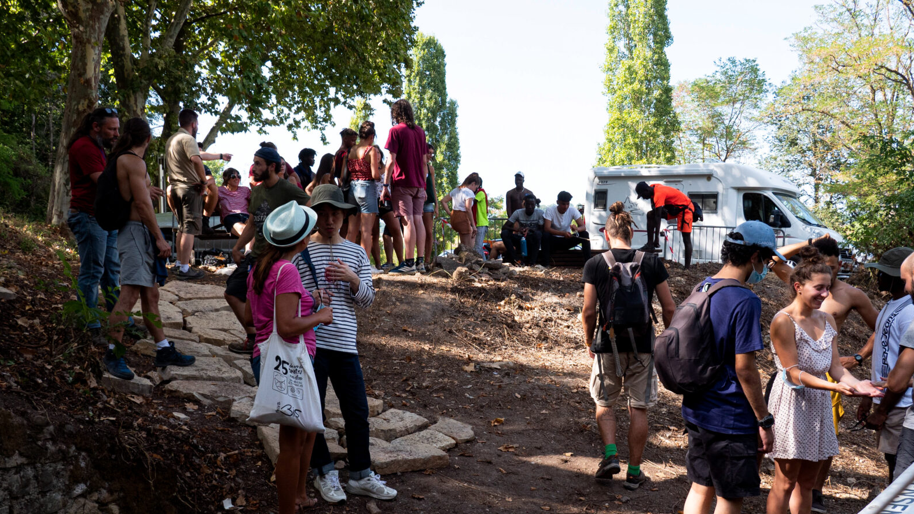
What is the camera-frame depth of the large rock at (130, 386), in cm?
472.3
